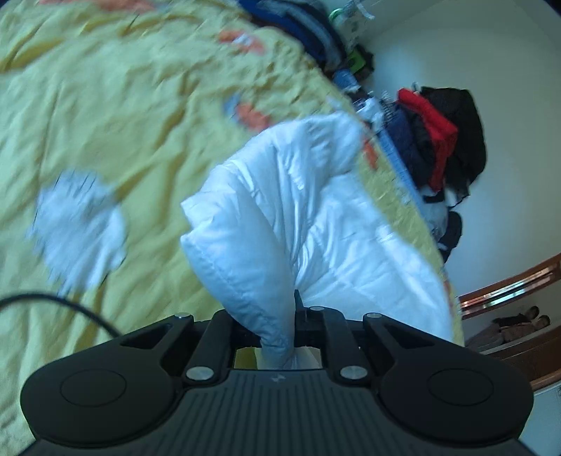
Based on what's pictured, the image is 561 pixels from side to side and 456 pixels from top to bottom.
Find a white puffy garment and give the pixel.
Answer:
(309, 218)

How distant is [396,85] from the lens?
2.003 meters

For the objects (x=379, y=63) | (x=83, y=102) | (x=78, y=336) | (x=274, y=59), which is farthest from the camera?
(x=379, y=63)

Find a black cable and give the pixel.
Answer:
[62,299]

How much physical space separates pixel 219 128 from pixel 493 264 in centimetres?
236.9

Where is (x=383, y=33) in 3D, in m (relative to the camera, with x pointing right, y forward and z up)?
(1.099, 1.961, 2.063)

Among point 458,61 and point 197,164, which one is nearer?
point 197,164

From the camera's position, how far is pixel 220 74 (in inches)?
10.22

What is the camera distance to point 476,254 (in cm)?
173.4

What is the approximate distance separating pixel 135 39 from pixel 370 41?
2828 mm

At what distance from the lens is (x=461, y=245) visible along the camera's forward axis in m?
1.813

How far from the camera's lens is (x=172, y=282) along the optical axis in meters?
0.151

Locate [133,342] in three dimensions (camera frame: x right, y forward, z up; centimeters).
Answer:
(-4.7, 7.1, -3.5)

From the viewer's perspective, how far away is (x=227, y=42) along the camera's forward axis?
31.6cm

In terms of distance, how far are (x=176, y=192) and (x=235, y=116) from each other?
0.129m

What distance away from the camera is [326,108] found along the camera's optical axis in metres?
0.455

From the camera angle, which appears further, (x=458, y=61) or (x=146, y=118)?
(x=458, y=61)

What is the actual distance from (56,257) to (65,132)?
84mm

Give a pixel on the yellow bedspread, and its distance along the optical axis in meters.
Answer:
(123, 105), 0.159 meters

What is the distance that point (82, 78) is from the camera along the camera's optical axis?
135 millimetres
